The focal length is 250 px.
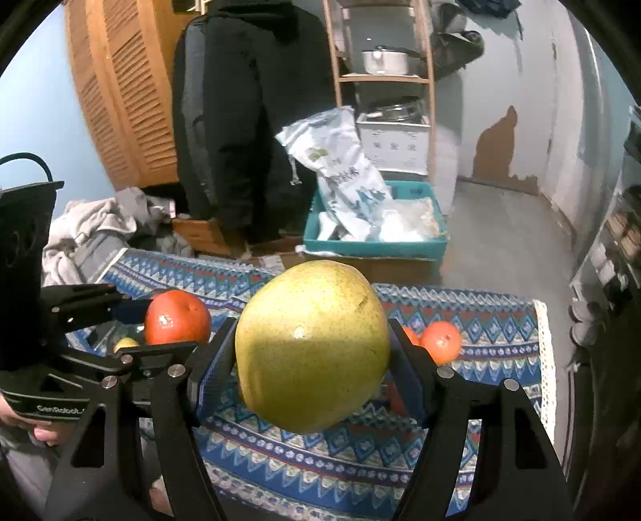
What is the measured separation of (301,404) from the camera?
7.9 cm

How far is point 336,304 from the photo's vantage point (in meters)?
0.089

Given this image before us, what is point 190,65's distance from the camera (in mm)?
492

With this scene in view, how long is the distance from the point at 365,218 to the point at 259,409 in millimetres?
583

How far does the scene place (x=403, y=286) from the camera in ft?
1.348

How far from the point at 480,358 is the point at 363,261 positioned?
360 mm

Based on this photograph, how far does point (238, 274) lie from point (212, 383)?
17.89 inches

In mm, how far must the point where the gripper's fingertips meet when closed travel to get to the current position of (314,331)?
47

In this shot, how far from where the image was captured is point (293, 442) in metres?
0.273

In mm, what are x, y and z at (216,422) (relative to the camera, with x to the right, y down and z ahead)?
(-139, 243, 291)

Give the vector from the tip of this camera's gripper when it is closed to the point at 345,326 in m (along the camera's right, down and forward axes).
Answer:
(0.012, -0.013, -0.045)

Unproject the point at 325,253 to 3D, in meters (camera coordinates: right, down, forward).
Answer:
(0.036, -0.013, 0.600)

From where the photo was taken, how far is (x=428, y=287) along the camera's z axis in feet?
1.300

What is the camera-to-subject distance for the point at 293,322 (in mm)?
87

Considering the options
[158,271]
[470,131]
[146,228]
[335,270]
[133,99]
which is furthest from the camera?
[470,131]

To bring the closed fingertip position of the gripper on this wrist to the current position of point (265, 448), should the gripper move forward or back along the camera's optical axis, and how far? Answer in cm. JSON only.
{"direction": "forward", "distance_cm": 13.6}

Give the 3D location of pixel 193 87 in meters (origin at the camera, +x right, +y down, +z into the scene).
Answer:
(-0.332, -0.486, 0.520)

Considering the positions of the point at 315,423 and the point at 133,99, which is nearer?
the point at 315,423

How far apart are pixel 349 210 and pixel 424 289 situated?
30.9 cm

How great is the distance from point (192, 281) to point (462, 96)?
116.5 cm

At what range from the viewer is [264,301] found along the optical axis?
0.099 metres

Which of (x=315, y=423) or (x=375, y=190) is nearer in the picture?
(x=315, y=423)

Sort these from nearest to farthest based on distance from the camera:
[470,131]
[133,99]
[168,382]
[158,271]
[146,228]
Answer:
[168,382]
[158,271]
[133,99]
[146,228]
[470,131]

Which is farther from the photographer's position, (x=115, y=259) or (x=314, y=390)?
(x=115, y=259)

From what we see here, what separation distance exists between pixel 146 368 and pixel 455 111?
117.2cm

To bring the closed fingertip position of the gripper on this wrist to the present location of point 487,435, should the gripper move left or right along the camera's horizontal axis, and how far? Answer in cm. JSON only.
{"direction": "right", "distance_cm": 5.9}

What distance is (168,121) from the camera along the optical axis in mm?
676
